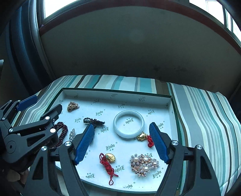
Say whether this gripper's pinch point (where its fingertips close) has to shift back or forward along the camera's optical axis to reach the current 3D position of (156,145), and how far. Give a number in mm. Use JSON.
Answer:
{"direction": "back", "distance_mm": 44}

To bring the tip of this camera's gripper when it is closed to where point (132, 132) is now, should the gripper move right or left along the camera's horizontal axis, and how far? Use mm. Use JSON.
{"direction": "right", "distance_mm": 22}

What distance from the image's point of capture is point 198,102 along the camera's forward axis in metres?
0.258

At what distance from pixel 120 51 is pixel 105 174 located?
579 mm

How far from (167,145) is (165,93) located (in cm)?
26.0

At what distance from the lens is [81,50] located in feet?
1.708

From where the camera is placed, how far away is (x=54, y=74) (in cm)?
69.4

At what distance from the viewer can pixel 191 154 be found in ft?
0.187

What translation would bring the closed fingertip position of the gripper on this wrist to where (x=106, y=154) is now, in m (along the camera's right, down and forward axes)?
(-0.030, 0.064, 0.020)

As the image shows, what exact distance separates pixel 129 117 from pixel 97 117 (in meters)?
0.080

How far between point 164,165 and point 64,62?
0.854 metres

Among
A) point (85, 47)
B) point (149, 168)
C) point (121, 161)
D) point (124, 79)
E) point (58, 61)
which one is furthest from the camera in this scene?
point (58, 61)

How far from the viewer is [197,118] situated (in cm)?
21.3

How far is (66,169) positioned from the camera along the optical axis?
0.138 ft

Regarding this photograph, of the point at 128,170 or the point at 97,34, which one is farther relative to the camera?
the point at 97,34

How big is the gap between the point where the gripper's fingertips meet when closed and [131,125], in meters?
0.080

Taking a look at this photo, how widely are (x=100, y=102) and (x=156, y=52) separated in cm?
45.1

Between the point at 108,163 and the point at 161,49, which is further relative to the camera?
the point at 161,49

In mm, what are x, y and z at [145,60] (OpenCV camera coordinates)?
(149, -254, 523)

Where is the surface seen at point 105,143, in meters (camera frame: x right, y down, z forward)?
(-0.035, 0.089, 0.178)

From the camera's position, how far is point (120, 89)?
29.4 cm

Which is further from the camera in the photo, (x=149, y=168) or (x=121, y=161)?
(x=121, y=161)

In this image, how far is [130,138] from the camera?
0.603 feet

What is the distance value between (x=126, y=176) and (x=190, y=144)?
0.531ft

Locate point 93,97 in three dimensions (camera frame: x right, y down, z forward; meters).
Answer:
(-0.083, -0.012, 0.261)

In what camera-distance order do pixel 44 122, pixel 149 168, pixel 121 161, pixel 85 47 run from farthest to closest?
pixel 85 47, pixel 121 161, pixel 149 168, pixel 44 122

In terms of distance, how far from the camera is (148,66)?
55.3cm
